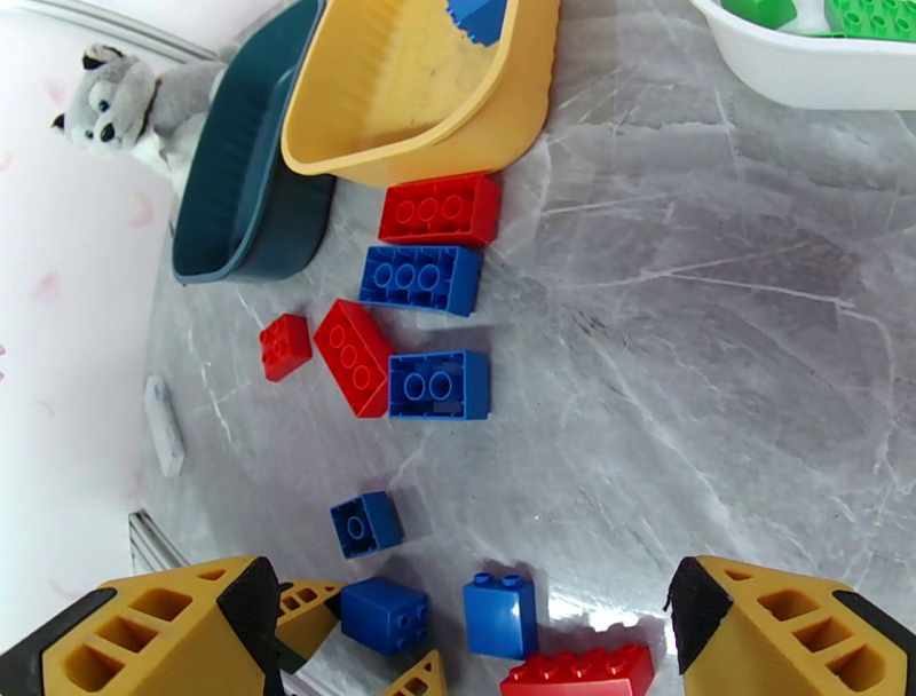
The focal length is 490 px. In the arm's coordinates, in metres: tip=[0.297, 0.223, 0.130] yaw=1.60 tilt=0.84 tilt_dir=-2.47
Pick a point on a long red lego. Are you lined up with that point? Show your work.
Long red lego: pixel (599, 672)
Going straight down, the gripper lands at: (636, 501)
Error right in the picture ≈ -0.004 m
Error up in the picture ≈ -0.073 m
Picture right, in the arm's axes = (cos(yaw), sin(yaw)) = (cos(1.60), sin(1.60)) = (-0.029, 1.000)
Picture up, in the arm's axes = (-sin(yaw), cos(yaw)) = (-1.000, -0.029)
Move = error right * picture right + error up * picture up = -0.004 * (-0.029, 1.000) + (-0.073) * (-1.000, -0.029) = (0.073, -0.002) m
Target = tip + move = (0.297, 0.223) + (0.073, -0.002) = (0.370, 0.221) m
Distance to move = sqrt(0.073^2 + (-0.002)^2) = 0.073 m
Lined up (within 0.02 m)? 0.073 >= 0.02, so no
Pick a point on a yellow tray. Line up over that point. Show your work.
Yellow tray: pixel (399, 100)
Going straight down, the gripper lands at: (636, 501)
Error right in the picture ≈ -0.134 m
Error up in the picture ≈ 0.249 m
Picture right, in the arm's axes = (cos(yaw), sin(yaw)) = (cos(1.60), sin(1.60)) = (-0.029, 1.000)
Picture up, in the arm's axes = (-sin(yaw), cos(yaw)) = (-1.000, -0.029)
Move = error right * picture right + error up * picture up = -0.134 * (-0.029, 1.000) + 0.249 * (-1.000, -0.029) = (-0.245, -0.141) m
Target = tip + move = (0.297, 0.223) + (-0.245, -0.141) = (0.052, 0.082) m
Distance to move = sqrt((-0.245)^2 + (-0.141)^2) = 0.283 m
Lined up to begin with (within 0.02 m)? 0.283 >= 0.02, so no
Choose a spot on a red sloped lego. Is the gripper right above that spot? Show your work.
Red sloped lego: pixel (354, 349)
Going straight down, the gripper lands at: (636, 501)
Error right in the picture ≈ -0.145 m
Error up in the picture ≈ 0.076 m
Picture right, in the arm's axes = (cos(yaw), sin(yaw)) = (cos(1.60), sin(1.60)) = (-0.029, 1.000)
Picture up, in the arm's axes = (-sin(yaw), cos(yaw)) = (-1.000, -0.029)
Move = error right * picture right + error up * picture up = -0.145 * (-0.029, 1.000) + 0.076 * (-1.000, -0.029) = (-0.072, -0.147) m
Target = tip + move = (0.297, 0.223) + (-0.072, -0.147) = (0.225, 0.076) m
Distance to move = sqrt((-0.072)^2 + (-0.147)^2) = 0.164 m
Lined up (within 0.02 m)? 0.164 >= 0.02, so no
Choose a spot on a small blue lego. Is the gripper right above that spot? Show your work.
Small blue lego: pixel (383, 615)
Going straight down, the gripper lands at: (636, 501)
Error right in the picture ≈ -0.119 m
Error up in the picture ≈ -0.067 m
Picture right, in the arm's axes = (cos(yaw), sin(yaw)) = (cos(1.60), sin(1.60)) = (-0.029, 1.000)
Picture up, in the arm's axes = (-sin(yaw), cos(yaw)) = (-1.000, -0.029)
Move = error right * picture right + error up * picture up = -0.119 * (-0.029, 1.000) + (-0.067) * (-1.000, -0.029) = (0.070, -0.117) m
Target = tip + move = (0.297, 0.223) + (0.070, -0.117) = (0.367, 0.106) m
Distance to move = sqrt(0.070^2 + (-0.117)^2) = 0.136 m
Lined up (within 0.02 m)? 0.136 >= 0.02, so no
